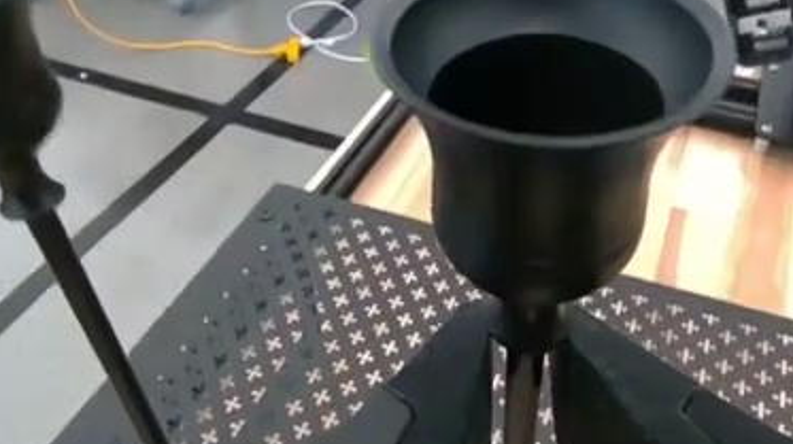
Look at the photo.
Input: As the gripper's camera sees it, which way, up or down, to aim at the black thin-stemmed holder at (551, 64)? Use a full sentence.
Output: For the jaws to point directly at the black thin-stemmed holder at (551, 64), the camera frame direction is up.
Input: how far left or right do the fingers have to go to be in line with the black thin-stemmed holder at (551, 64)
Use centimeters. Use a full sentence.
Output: In the left-right direction, the black thin-stemmed holder at (551, 64) is displaced from the claw by 0.2 cm to the right.
